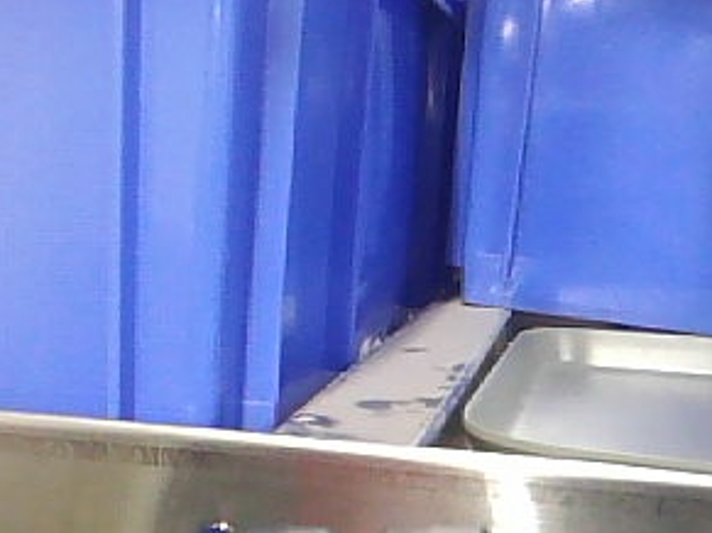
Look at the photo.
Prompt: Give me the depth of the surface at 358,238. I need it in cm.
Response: 42.4 centimetres.

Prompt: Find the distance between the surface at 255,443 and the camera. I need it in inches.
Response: 11.1 inches.

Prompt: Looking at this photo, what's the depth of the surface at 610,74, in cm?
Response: 54.0 centimetres.

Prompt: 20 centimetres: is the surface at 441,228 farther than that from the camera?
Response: Yes.

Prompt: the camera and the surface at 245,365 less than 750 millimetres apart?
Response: Yes.

